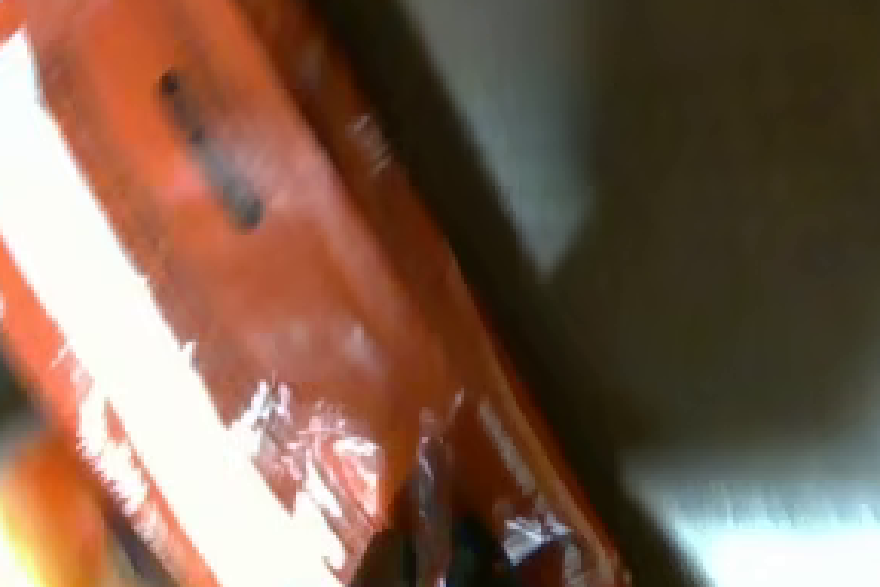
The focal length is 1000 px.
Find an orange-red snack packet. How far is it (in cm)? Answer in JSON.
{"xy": [84, 77], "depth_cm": 8.5}
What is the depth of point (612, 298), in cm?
9.2
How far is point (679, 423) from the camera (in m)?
0.093
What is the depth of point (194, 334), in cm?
8.9
